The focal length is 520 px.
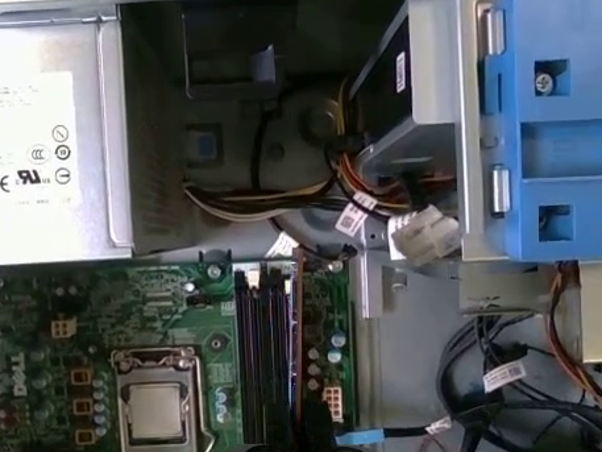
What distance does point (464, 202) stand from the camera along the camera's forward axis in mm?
168

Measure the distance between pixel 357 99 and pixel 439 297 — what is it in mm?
142

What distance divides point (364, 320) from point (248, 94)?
0.190 meters

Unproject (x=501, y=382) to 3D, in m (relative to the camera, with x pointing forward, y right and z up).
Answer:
(0.292, 0.110, -0.087)

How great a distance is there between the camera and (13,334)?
0.972 ft

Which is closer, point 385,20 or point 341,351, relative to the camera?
point 385,20

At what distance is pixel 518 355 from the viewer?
1.098 ft

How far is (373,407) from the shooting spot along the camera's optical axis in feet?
1.077

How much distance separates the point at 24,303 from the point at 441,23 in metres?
0.269

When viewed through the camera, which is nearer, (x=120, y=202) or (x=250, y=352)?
(x=120, y=202)

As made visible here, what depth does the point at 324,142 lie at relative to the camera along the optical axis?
325 millimetres

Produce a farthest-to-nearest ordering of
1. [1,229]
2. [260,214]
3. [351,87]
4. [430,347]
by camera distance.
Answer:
[430,347] → [260,214] → [351,87] → [1,229]

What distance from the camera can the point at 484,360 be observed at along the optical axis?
316 millimetres

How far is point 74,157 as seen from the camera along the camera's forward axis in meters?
0.163

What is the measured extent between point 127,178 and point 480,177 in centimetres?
11.2

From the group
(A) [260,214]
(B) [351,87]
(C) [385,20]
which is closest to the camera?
(C) [385,20]

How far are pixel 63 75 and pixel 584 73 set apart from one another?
16.0 centimetres

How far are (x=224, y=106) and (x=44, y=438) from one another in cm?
23.1

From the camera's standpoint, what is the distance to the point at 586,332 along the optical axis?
0.173 metres

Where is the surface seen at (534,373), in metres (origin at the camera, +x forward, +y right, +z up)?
(0.334, 0.146, -0.093)

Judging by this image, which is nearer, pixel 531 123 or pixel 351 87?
pixel 531 123

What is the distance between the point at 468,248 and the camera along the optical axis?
0.566 feet

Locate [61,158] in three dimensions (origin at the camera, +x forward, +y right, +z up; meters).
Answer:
(0.163, -0.077, 0.022)
